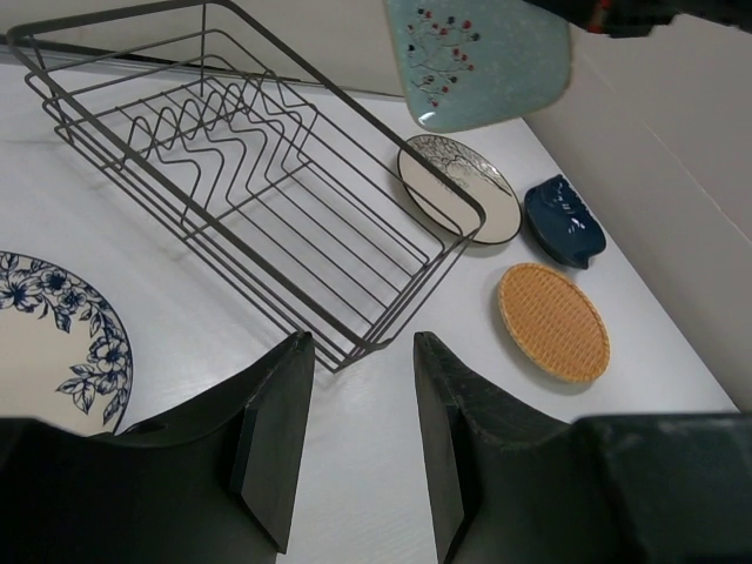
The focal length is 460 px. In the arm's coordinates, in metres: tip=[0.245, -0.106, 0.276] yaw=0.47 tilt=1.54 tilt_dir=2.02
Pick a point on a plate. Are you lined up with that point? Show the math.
Plate: pixel (66, 358)
Spot straight below the gripper: (230, 506)
Gap right in the picture ~ -0.144 m
Gap up in the picture ~ 0.094 m
Picture right, in the arm's axes = (cos(yaw), sin(yaw)) = (cos(0.47), sin(0.47)) = (0.892, 0.453)
Picture up, in the arm's axes = (-sin(yaw), cos(yaw)) = (-0.453, 0.892)
Move = gap right * picture right + gap up * picture up = -0.144 * (0.892, 0.453) + 0.094 * (-0.453, 0.892) = (-0.171, 0.019) m
Goal = tip + move = (0.245, -0.106) + (-0.171, 0.019) = (0.074, -0.087) m
Length of the move = sqrt((-0.171)**2 + 0.019**2) = 0.172 m
Lined up (within 0.02 m)? 0.172 >= 0.02, so no
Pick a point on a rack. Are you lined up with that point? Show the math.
Rack: pixel (277, 187)
Spot straight below the gripper: (230, 506)
Gap right in the picture ~ -0.009 m (measured parallel to the ground, though from here the point appears right of the landing spot)
Gap up in the picture ~ 0.355 m
Picture right, in the arm's axes = (cos(yaw), sin(yaw)) = (cos(0.47), sin(0.47)) = (0.892, 0.453)
Picture up, in the arm's axes = (-sin(yaw), cos(yaw)) = (-0.453, 0.892)
Move = gap right * picture right + gap up * picture up = -0.009 * (0.892, 0.453) + 0.355 * (-0.453, 0.892) = (-0.169, 0.313) m
Goal = tip + move = (0.245, -0.106) + (-0.169, 0.313) = (0.076, 0.207) m
Length of the move = sqrt((-0.169)**2 + 0.313**2) = 0.356 m
Lined up (within 0.02 m)? 0.356 >= 0.02, so no
